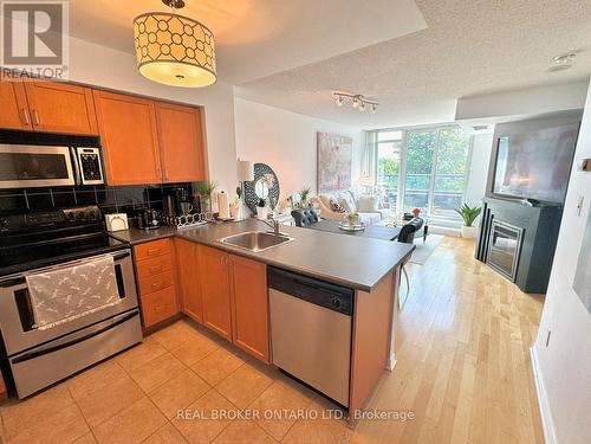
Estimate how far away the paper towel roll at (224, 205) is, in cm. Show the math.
Endpoints: (222, 190), (224, 219)
Real size: about 33.1 cm
Apparent size = sqrt((224 - 222)^2 + (219 - 190)^2) = 29 px
Focal length: about 250 px
Depth = focal length * real size / apparent size = 250 * 33.1 / 29 = 285.3 cm
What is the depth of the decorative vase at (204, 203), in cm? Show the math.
Endpoints: (204, 194), (206, 213)
Real size: about 21.3 cm
Apparent size = sqrt((206 - 204)^2 + (213 - 194)^2) = 19 px
Depth = focal length * real size / apparent size = 250 * 21.3 / 19 = 280.3 cm
